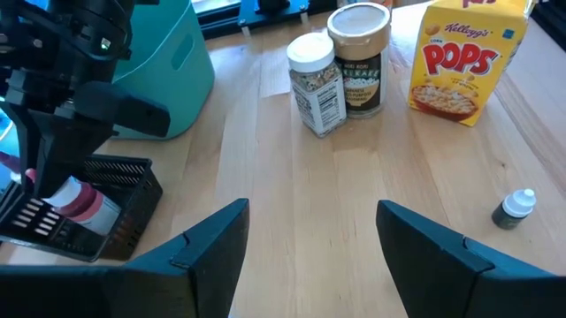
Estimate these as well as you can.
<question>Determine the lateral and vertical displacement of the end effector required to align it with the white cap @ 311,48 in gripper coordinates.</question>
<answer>It's 1.4 cm right and 6.4 cm up in the gripper's frame.</answer>
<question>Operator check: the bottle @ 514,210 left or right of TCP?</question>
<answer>right</answer>
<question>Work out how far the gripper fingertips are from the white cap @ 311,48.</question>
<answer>About 20.4 cm straight-line.</answer>
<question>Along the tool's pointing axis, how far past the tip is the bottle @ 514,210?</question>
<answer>Around 9.7 cm to go.</answer>
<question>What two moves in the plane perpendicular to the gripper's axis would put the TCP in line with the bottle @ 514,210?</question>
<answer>The alignment correction needed for the bottle @ 514,210 in the gripper frame is 16.6 cm right and 5.5 cm down.</answer>
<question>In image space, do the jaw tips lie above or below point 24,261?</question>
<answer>The jaw tips appear above point 24,261 in the frame.</answer>
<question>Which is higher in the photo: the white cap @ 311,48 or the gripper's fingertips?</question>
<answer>In the photo, the white cap @ 311,48 appears higher than the gripper's fingertips.</answer>
